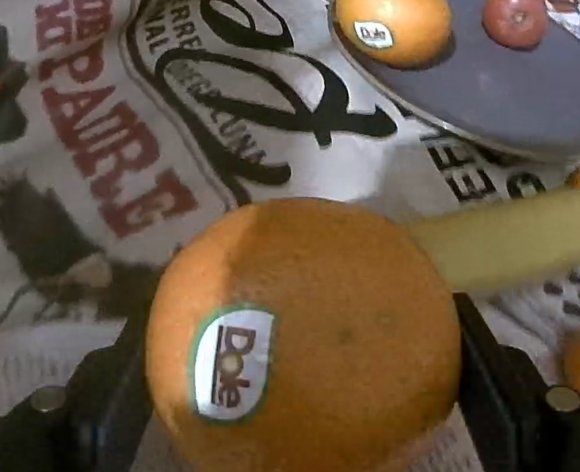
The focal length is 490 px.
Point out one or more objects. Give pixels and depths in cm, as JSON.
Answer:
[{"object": "Dole sticker", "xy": [233, 363], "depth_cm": 7.6}, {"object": "red tomato", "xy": [515, 15], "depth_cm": 26.0}, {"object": "dark purple plate", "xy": [513, 94], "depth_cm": 25.4}]

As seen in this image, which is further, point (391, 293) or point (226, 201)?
point (226, 201)

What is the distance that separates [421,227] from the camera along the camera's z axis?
0.168m

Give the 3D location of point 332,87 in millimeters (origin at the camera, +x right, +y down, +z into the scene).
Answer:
(21, -75, 239)

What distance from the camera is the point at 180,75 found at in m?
0.232

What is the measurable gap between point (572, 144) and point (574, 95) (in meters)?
0.060

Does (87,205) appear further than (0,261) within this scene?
Yes

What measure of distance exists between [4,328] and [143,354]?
0.290 ft

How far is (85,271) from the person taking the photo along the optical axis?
0.167 m

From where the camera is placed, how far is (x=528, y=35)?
0.878 feet

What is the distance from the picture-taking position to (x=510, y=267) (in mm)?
164

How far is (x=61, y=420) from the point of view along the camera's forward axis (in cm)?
7.1

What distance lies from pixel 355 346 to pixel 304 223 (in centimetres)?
2.6

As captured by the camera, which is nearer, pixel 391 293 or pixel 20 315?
pixel 391 293

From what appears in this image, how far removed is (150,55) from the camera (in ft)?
0.787

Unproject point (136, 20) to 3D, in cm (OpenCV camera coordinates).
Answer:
(-8.0, -10.9, 22.4)

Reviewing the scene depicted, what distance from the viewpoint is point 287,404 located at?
0.074 meters

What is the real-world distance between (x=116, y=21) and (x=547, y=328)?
0.239 meters
